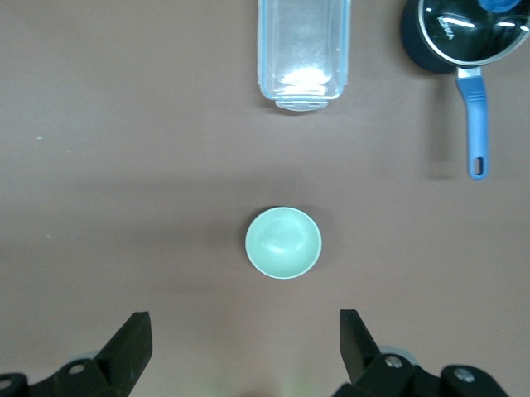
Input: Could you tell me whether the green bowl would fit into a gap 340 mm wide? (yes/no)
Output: yes
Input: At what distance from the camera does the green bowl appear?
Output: about 620 mm
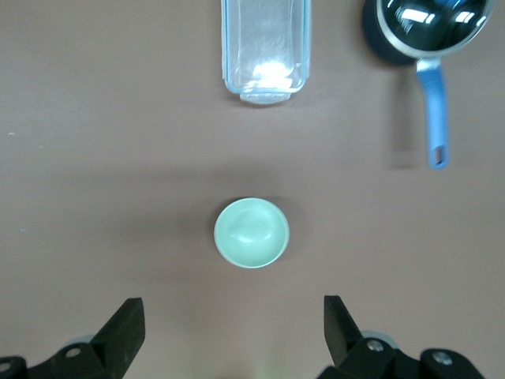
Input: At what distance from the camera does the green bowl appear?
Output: about 606 mm
